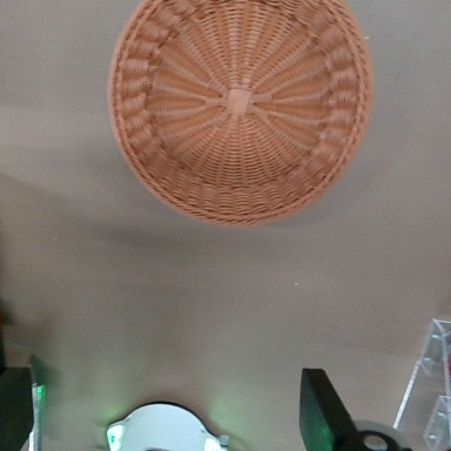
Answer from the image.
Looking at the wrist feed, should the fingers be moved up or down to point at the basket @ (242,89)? up
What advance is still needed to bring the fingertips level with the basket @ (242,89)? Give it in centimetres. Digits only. 41
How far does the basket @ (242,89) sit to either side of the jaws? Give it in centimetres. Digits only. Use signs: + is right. 6
